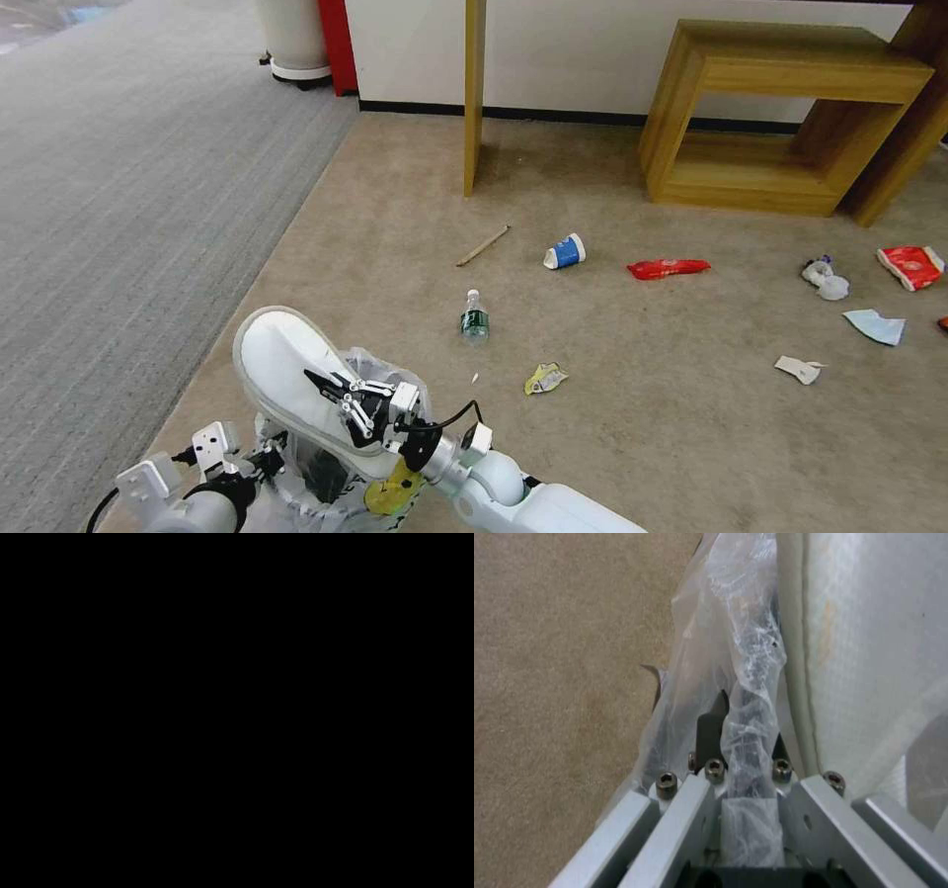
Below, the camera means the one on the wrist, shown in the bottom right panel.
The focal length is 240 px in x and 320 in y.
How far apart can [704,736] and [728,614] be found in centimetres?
5.3

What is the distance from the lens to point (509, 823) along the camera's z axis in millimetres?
293

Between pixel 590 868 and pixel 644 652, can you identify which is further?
pixel 644 652

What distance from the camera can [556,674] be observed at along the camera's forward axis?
0.356 m

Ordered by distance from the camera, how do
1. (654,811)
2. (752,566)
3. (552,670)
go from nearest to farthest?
(654,811)
(752,566)
(552,670)

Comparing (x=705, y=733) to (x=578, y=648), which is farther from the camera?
(x=578, y=648)

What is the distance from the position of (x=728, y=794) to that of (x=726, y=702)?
43 millimetres

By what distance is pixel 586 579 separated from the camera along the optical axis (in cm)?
41.4

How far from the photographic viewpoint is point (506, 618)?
0.349 metres

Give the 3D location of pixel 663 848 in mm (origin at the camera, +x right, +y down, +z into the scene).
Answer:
(-13, 29, 67)

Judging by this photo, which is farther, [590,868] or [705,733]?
[705,733]

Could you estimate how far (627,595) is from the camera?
0.438 m

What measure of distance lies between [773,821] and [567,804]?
12.74 inches

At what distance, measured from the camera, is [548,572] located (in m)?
0.391

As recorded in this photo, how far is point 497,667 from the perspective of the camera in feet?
1.082

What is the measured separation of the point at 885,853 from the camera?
0.209ft

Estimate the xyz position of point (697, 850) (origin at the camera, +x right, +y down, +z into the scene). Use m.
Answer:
(-0.005, 0.037, 0.084)

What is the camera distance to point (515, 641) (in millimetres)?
346

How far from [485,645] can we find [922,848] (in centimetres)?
46.8

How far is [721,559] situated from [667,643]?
12.32 inches

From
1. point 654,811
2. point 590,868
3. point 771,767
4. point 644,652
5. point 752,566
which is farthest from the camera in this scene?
point 644,652

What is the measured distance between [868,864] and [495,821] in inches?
15.22

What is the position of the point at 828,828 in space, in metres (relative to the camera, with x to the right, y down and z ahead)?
(0.037, 0.028, 0.075)
